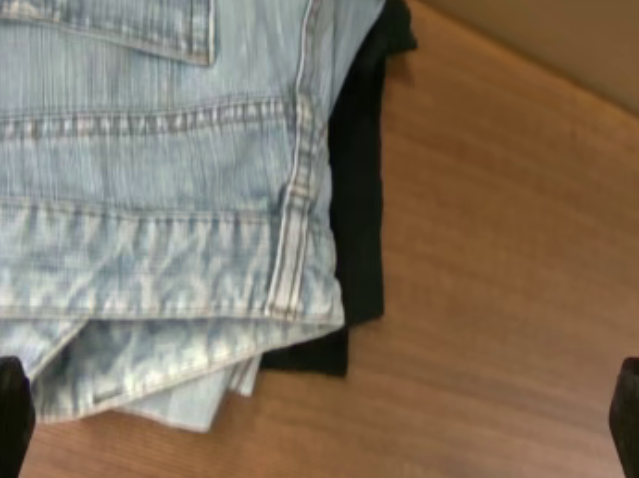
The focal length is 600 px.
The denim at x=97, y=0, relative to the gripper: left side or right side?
left
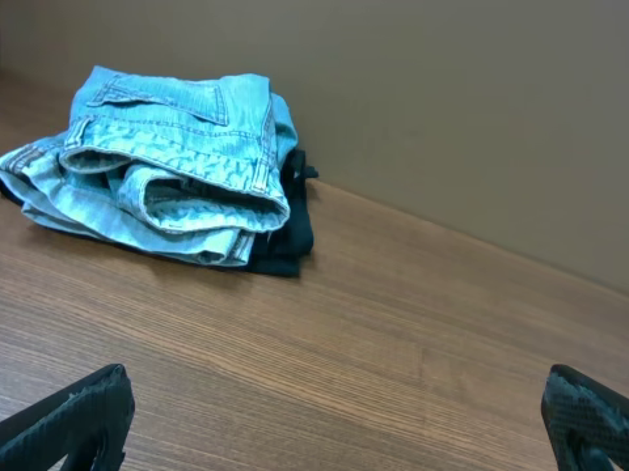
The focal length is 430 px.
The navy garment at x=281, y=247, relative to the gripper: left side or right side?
left
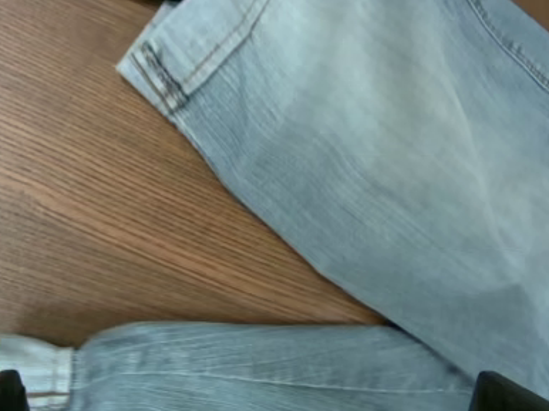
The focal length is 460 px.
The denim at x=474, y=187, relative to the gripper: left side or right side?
right
